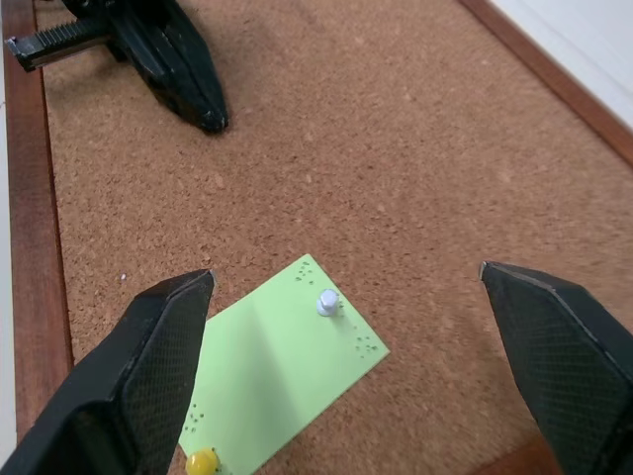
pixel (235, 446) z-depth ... 12 centimetres
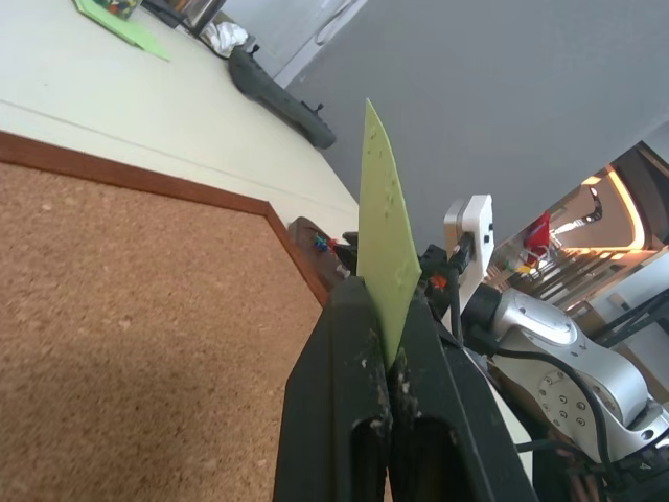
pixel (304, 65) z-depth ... 88 centimetres
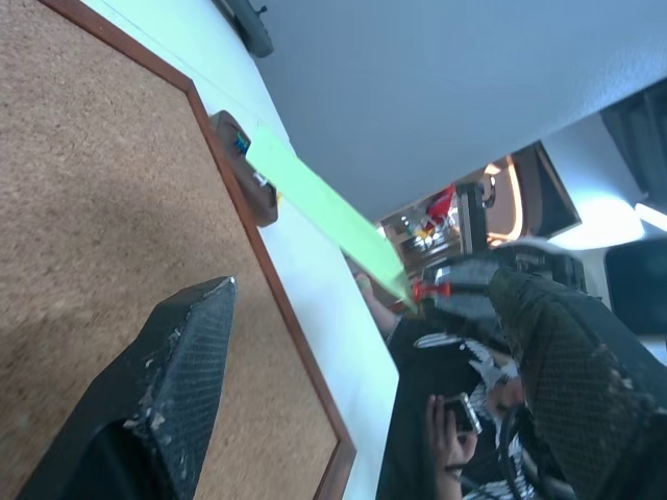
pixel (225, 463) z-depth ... 16 centimetres
